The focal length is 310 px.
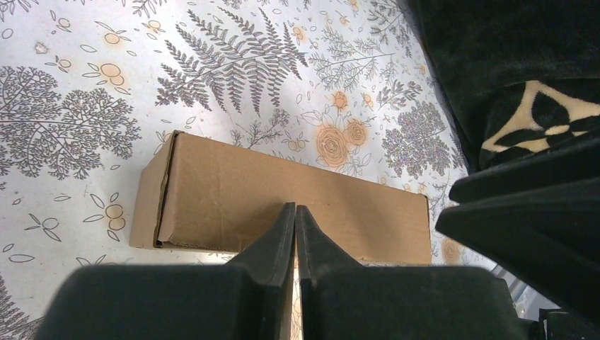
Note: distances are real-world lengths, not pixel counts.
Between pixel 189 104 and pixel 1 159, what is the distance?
11.3cm

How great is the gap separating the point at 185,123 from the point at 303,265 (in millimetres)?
184

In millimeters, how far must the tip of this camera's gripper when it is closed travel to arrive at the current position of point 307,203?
13

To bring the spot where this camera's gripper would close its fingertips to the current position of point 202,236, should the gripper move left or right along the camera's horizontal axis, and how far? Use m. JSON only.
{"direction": "left", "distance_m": 0.038}

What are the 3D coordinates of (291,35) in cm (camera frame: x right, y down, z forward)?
(-1.1, -14.0, 30.7)

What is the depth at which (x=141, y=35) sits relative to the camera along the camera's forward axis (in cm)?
22.2

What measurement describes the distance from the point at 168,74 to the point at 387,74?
27.0cm

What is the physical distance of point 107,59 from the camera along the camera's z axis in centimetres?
20.5

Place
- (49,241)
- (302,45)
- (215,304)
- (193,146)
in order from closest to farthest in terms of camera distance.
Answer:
(215,304) → (193,146) → (49,241) → (302,45)

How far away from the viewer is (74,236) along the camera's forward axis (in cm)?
17.6

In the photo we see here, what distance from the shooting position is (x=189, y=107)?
23.2 cm

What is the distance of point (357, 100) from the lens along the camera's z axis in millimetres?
345

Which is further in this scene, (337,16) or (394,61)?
(394,61)

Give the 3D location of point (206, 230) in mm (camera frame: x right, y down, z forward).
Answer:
(-39, 24, 125)

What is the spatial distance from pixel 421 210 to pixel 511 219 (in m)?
0.094

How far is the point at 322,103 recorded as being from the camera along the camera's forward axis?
12.31 inches

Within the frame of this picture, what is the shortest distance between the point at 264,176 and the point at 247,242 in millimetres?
32

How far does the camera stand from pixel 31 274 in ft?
0.534

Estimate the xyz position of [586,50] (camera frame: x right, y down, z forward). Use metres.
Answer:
(0.308, -0.132, 0.326)

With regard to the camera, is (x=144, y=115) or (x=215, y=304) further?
(x=144, y=115)

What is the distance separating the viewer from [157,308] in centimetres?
3.1

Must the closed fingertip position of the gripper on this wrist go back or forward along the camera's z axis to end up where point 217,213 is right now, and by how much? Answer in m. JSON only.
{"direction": "back", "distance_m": 0.019}

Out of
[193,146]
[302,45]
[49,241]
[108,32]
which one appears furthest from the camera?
[302,45]

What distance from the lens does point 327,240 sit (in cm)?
9.9

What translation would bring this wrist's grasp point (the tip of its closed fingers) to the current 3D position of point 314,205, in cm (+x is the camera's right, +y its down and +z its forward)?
(0.9, -0.1, 1.3)

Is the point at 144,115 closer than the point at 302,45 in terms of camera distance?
Yes

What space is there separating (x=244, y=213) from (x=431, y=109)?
14.86 inches
